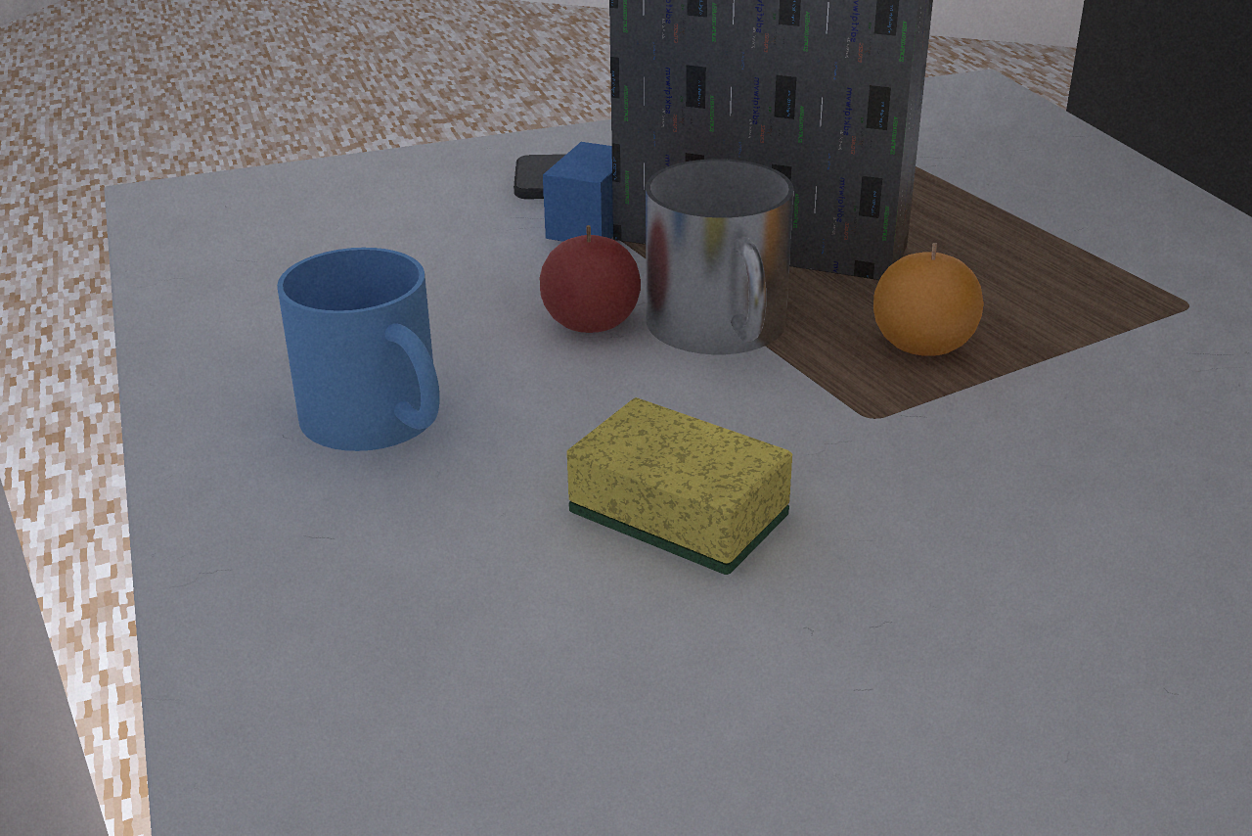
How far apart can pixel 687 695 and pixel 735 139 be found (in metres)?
0.440

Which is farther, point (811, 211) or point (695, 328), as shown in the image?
point (811, 211)

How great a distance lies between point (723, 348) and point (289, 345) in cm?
26.0

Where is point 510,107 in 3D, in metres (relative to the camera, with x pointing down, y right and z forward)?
(-0.809, -0.302, 3.664)

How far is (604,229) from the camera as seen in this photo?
38.81 inches

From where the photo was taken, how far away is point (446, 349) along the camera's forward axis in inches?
34.21

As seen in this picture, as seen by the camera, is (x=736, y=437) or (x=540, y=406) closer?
(x=736, y=437)

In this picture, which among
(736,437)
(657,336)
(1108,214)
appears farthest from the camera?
(1108,214)

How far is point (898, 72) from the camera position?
865 millimetres

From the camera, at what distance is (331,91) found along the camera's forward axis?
3780 mm

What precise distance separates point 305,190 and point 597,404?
15.38 inches

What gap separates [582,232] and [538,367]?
171 mm

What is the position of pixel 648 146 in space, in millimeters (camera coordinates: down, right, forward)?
(-184, 15, 951)

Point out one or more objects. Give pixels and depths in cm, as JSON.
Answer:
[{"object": "sponge", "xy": [680, 484], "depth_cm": 67.7}, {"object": "mug", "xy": [718, 255], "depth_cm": 82.3}]

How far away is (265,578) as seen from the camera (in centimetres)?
68.2

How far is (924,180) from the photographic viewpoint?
3.553ft

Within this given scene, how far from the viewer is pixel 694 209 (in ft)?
2.950

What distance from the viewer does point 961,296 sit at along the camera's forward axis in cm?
81.9
